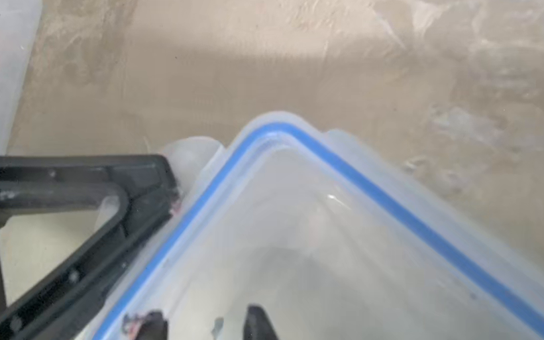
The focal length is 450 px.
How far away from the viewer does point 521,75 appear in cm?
14.4

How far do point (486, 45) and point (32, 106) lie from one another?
0.242m

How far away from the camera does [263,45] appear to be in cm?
18.6

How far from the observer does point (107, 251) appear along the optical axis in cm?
12.3

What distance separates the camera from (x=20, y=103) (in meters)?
0.264

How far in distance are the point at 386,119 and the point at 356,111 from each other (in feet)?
0.036

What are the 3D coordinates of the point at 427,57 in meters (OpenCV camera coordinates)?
(0.051, -0.037, 0.156)

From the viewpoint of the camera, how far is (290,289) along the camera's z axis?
164 millimetres

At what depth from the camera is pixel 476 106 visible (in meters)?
0.148

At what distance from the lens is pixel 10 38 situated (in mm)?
257

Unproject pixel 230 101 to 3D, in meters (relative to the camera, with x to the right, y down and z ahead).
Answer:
(-0.019, -0.029, 0.191)

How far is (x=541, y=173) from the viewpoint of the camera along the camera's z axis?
14.0cm

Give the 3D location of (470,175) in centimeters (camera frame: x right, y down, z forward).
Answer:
(5.8, 0.0, 14.7)

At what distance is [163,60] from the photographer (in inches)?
8.32

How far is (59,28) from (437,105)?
0.223 m

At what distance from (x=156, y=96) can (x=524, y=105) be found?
147 millimetres

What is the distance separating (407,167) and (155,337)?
98 millimetres
